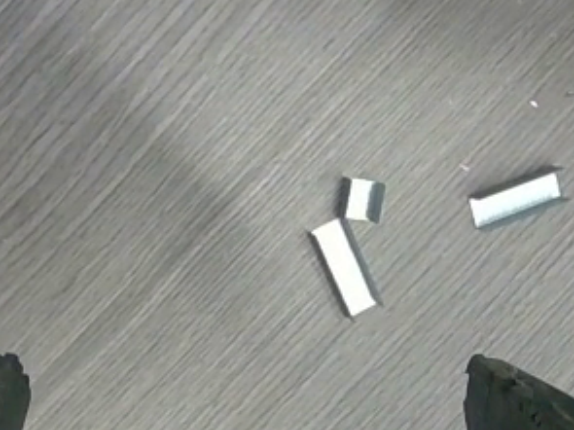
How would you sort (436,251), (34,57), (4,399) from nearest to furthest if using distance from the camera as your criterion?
(4,399) < (34,57) < (436,251)

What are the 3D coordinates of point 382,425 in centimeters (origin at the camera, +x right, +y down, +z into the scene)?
(3.6, 8.1, 28.9)

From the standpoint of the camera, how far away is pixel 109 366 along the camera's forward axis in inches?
10.25

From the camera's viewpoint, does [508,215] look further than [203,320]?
Yes

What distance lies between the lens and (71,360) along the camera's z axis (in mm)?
257

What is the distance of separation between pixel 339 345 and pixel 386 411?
0.111 feet

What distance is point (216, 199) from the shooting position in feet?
0.86

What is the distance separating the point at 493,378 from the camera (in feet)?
0.43

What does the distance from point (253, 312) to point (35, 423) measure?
0.09m

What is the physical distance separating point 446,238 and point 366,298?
0.123 feet

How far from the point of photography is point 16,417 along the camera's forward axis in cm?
14.1

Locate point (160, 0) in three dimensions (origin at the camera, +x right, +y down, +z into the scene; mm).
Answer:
(-41, -68, 249)

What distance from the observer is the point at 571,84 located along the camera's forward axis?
288 mm

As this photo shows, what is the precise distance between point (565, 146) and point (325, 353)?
118mm

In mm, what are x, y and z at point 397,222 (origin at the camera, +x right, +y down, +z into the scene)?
(40, 3, 279)

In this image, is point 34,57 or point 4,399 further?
point 34,57

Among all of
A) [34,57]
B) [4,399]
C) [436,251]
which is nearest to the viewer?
[4,399]

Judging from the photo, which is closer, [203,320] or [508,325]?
[203,320]

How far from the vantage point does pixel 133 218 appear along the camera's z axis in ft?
0.84

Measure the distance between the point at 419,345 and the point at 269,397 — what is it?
60 mm

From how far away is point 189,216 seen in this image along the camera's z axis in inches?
10.25

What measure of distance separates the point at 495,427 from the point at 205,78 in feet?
0.53

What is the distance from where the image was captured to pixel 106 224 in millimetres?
254
